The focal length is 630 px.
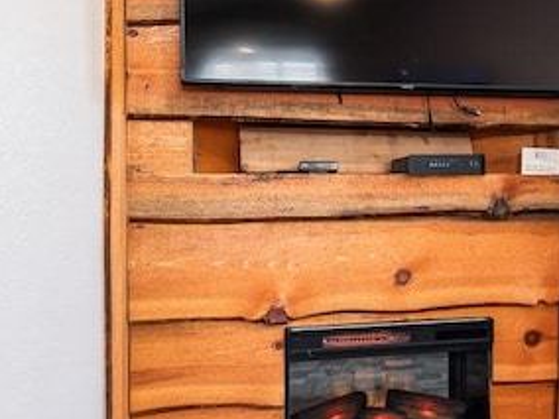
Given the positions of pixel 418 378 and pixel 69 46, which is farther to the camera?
pixel 418 378

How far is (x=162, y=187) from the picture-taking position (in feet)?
5.50

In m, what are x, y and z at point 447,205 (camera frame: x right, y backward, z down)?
(0.48, -1.74, -0.01)

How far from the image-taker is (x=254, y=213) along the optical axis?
169 cm

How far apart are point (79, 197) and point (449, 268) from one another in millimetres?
984

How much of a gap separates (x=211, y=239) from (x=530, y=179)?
2.99 ft

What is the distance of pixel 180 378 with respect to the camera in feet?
5.62

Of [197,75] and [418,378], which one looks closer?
[197,75]

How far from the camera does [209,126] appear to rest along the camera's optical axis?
5.94 feet

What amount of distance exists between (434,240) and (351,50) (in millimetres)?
574

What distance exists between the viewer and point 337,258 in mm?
1724

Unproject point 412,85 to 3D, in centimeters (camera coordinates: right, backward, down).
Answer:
(36, -165, -33)

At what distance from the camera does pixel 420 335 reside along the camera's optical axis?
1.75 meters

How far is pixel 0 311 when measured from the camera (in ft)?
4.80

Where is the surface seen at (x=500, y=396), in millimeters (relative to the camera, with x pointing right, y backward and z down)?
(650, -1791, 548)

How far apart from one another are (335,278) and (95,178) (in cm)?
66

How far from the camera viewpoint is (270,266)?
5.61 ft

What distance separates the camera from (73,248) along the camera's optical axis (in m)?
1.59

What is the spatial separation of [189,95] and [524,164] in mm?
946

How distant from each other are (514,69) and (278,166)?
2.32 feet
